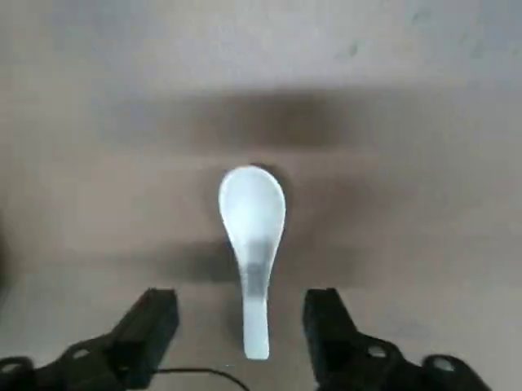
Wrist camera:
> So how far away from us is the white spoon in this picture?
175 millimeters.
